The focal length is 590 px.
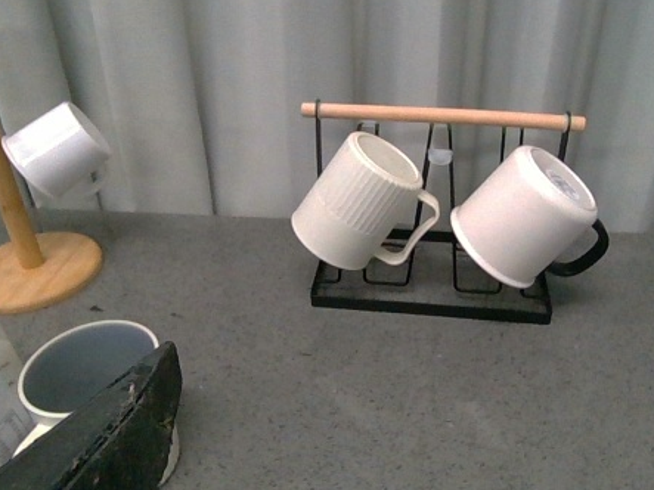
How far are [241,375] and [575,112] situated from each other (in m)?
0.45

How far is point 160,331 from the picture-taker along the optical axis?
54.4 centimetres

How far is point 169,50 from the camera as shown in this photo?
60.7 centimetres

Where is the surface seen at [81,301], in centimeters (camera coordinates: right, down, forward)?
(-23.7, 5.5, 58.5)

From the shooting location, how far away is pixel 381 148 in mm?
504

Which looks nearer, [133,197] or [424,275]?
[424,275]

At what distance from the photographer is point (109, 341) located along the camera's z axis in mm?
407

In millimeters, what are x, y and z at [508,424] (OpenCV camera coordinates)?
(136, 135, 437)

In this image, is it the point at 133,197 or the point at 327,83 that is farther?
the point at 133,197

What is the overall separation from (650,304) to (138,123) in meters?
0.56

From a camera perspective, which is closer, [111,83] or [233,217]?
[111,83]

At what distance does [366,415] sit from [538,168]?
0.23 m

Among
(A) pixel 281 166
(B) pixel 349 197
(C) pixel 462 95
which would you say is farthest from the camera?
(A) pixel 281 166

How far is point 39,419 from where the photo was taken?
346 mm

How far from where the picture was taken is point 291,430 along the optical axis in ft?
1.45

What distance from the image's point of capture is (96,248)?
64.7 centimetres

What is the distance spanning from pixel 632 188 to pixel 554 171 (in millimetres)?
238

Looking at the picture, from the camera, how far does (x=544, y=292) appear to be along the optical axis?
55.5 centimetres

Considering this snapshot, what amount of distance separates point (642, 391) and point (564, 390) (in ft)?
0.21

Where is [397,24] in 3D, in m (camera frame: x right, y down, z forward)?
(0.072, -0.224, 0.585)

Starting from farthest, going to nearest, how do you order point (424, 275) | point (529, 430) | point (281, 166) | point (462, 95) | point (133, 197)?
point (133, 197) → point (281, 166) → point (462, 95) → point (424, 275) → point (529, 430)

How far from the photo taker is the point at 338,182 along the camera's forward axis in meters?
0.48

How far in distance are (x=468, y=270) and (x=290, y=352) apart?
0.21 m
